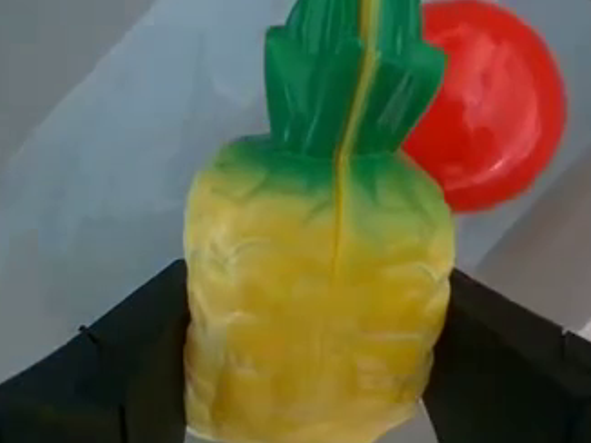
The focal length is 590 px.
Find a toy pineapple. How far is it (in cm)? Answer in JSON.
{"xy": [319, 233], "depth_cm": 7.8}
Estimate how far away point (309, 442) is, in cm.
8.6
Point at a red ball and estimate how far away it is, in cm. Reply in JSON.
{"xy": [484, 138], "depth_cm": 12.7}
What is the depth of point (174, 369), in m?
0.080
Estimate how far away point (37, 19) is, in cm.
15.1
